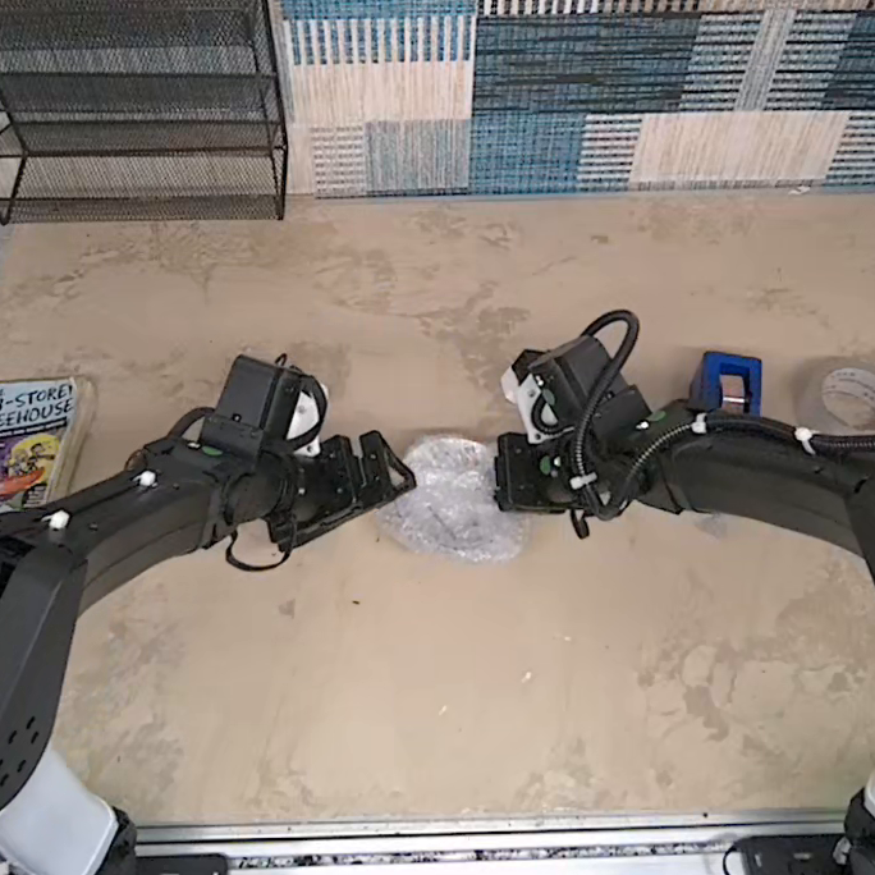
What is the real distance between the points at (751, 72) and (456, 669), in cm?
74.9
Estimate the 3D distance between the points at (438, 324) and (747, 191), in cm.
47.2
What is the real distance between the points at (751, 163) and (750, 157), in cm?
1.5
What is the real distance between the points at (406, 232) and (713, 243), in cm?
37.7
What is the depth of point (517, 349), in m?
1.10
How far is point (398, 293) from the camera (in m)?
1.14
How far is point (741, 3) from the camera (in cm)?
106.7
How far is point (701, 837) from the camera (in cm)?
80.4
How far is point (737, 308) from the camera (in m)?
1.13
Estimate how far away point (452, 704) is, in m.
0.85
